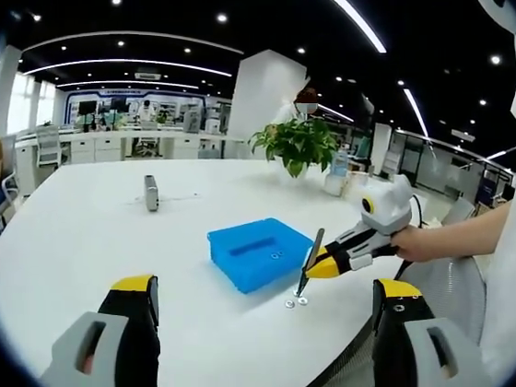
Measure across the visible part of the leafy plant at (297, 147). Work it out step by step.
Actual size ≈ 32.1 cm
Endpoints: (266, 155), (334, 139)
Apparent size = √((334 − 266)² + (155 − 139)²) = 70 px
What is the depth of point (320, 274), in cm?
24.7
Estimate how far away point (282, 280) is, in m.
0.309
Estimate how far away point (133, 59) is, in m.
2.978
